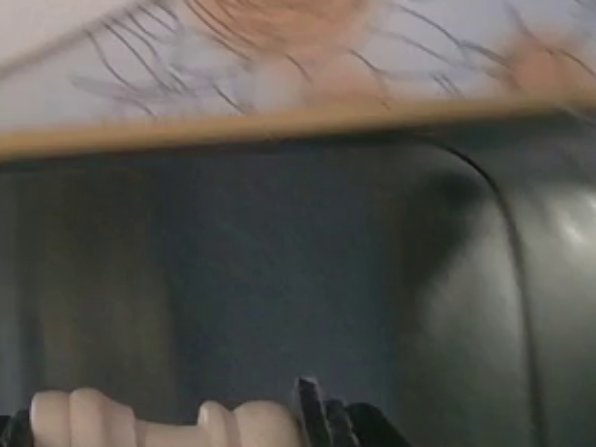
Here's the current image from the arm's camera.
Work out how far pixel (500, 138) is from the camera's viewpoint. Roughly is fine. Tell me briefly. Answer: The range from the camera to pixel (500, 138) is 166mm.
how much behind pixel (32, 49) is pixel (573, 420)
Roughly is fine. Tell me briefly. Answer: How much farther pixel (573, 420) is than pixel (32, 49) from the camera: 25mm.
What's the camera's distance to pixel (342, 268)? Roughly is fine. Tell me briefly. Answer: The distance from the camera to pixel (342, 268) is 159mm.
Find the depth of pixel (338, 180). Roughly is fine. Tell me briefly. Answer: The camera sees pixel (338, 180) at a depth of 159mm.
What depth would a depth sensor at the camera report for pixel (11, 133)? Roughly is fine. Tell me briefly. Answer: The camera sees pixel (11, 133) at a depth of 145mm.
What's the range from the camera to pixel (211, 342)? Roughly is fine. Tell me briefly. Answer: The range from the camera to pixel (211, 342) is 153mm.
